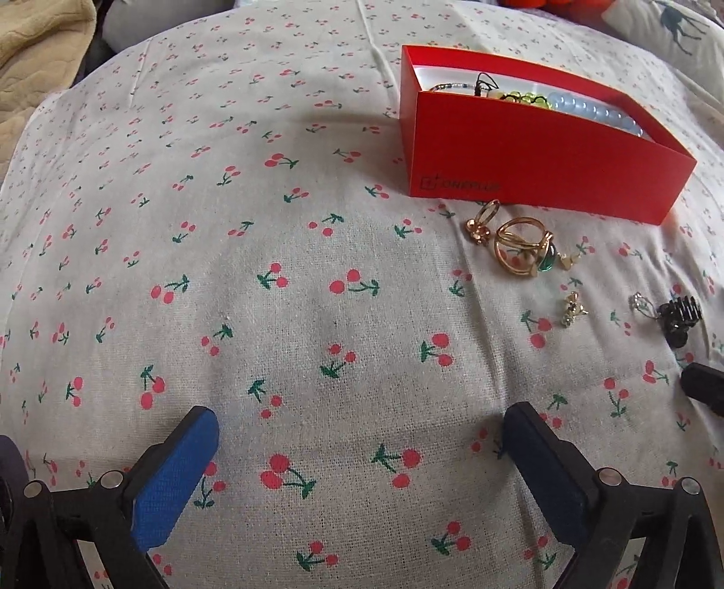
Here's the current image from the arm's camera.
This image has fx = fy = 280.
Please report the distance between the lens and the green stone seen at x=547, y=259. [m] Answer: 0.130m
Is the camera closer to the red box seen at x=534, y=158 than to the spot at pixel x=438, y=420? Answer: no
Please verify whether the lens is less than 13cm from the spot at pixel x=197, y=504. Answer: yes
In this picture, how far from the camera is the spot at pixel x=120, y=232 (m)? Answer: 0.152m
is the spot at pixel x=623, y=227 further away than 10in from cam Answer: no
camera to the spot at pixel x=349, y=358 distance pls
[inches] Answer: 4.5in
